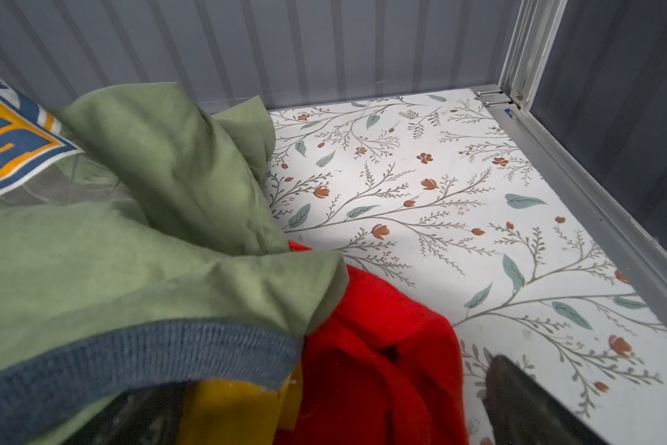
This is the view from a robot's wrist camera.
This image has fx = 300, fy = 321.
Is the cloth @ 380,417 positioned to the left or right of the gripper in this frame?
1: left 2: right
2
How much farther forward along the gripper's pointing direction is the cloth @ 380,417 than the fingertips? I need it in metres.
0.015 meters
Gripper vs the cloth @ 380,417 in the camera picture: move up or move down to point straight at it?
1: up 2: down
2
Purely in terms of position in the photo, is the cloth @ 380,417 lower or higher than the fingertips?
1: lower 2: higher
1
